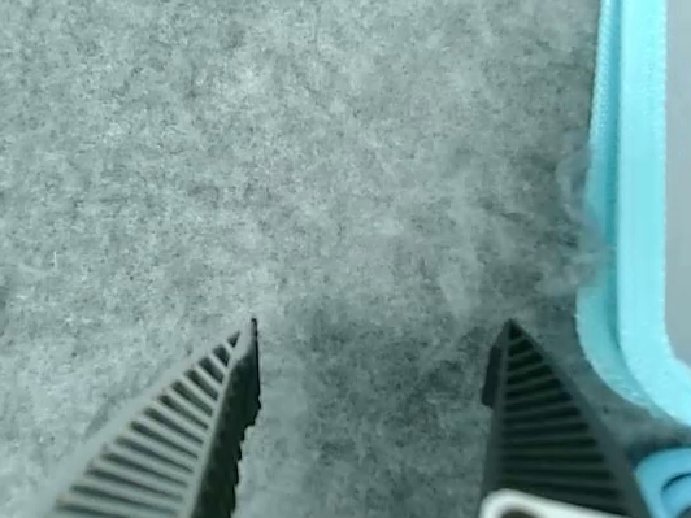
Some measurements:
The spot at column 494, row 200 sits 6 inches from the camera.
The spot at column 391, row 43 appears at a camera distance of 6 inches.
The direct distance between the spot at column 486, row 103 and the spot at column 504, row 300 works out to 2 inches.
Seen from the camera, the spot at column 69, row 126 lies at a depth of 6 inches.
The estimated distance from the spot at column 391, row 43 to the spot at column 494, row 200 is 2 inches.
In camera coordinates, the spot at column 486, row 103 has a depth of 6 inches.
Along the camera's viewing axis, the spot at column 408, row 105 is 6 inches out.
